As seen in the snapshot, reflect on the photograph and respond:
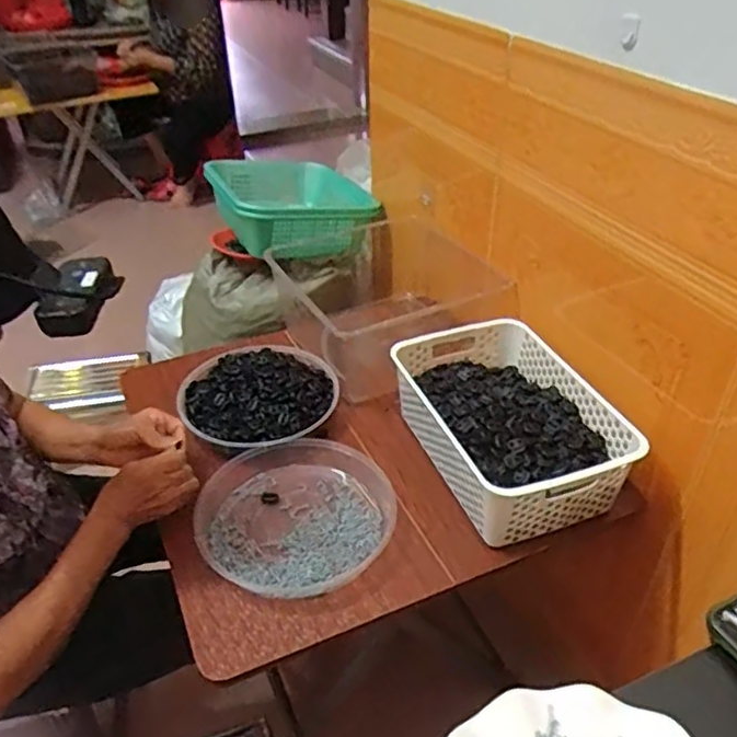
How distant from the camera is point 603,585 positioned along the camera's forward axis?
1.125m

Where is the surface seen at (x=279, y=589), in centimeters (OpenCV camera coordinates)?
(-9.9, 24.6, 74.4)

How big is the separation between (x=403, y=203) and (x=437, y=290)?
0.917 ft

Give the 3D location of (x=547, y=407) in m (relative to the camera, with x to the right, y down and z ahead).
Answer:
(0.231, 0.051, 0.876)

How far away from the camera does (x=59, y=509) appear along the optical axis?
896 millimetres

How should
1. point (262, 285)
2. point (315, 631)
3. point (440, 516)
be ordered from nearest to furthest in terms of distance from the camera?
point (315, 631), point (440, 516), point (262, 285)

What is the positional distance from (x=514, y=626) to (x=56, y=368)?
4.166 ft

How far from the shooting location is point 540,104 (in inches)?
34.47

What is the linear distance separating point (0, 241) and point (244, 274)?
72.7 centimetres

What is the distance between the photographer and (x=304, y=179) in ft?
5.284

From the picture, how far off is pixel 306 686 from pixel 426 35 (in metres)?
1.021

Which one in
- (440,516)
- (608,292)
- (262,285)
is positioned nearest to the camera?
(440,516)

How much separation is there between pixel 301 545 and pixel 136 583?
0.306m

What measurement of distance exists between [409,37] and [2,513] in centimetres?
92.2

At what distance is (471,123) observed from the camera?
1.047m

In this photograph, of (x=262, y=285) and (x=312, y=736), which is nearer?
(x=312, y=736)

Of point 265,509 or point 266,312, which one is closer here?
point 265,509

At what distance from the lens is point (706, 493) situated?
0.761m

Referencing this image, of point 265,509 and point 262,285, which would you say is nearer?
point 265,509

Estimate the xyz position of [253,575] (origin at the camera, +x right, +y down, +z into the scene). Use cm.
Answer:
(-13.0, 23.4, 75.8)

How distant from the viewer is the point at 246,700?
4.017 feet

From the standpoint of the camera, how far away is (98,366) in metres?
1.667

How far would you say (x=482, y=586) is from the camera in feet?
3.781
